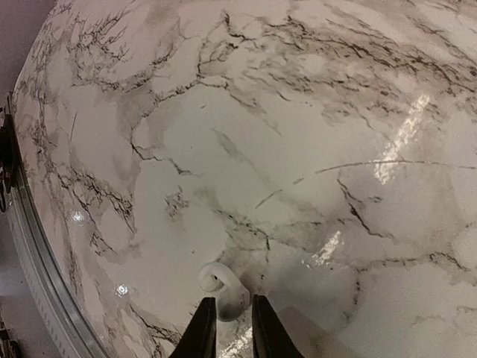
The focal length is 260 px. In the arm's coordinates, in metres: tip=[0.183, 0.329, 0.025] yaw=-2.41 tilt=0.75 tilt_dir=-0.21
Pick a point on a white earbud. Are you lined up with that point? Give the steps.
White earbud: at (232, 300)
Going straight down, the gripper lands at: (251, 296)
Offset right in the picture ≈ -0.008 m
Offset up in the picture ≈ -0.002 m
Picture right, in the arm's axes = (cos(yaw), sin(yaw)) = (cos(-2.41), sin(-2.41)) = (-0.744, -0.668)
Picture up, in the arm's axes = (-sin(yaw), cos(yaw)) = (0.668, -0.744)
Move = offset right × picture right + offset up × picture up = -0.008 × (-0.744, -0.668) + (-0.002) × (0.668, -0.744) = (0.005, 0.007) m
Goal = tip + move = (0.183, 0.329) + (0.005, 0.007) = (0.188, 0.336) m
Distance to move = √(0.005² + 0.007²) = 0.009 m
Lined up (within 0.02 m)? 0.009 < 0.02, so yes
